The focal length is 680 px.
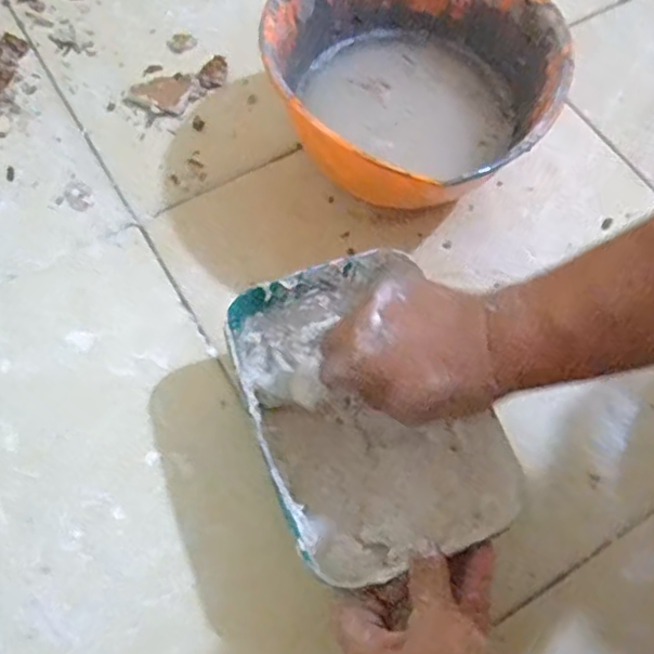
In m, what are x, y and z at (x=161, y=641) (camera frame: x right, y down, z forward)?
(-0.104, 0.197, 0.429)

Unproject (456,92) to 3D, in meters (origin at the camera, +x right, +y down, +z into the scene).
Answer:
(0.111, -0.200, 0.585)

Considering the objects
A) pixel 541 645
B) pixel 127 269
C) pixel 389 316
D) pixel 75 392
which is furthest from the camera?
pixel 127 269

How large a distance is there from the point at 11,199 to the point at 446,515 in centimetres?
43.6

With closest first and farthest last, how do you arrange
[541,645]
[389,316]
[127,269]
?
[389,316] < [541,645] < [127,269]

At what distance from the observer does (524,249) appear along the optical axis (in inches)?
22.50

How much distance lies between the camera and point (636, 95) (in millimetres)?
655

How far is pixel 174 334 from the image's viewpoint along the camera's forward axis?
527mm

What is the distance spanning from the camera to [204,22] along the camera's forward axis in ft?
2.219

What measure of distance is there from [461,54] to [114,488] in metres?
0.446

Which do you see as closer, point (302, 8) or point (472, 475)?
point (472, 475)

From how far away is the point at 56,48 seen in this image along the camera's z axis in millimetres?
666

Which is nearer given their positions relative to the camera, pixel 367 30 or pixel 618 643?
pixel 618 643

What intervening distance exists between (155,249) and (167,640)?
0.295m

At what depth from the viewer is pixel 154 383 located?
507 millimetres

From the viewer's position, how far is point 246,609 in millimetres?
445

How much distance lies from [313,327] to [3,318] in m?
0.239

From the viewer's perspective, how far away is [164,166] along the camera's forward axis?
0.600 metres

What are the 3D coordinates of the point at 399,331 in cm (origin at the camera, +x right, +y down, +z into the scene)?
(3.9, 0.3, 37.0)

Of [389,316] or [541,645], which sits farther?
[541,645]

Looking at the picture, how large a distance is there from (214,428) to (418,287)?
0.636ft

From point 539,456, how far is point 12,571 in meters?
0.364

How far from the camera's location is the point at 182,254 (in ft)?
1.834
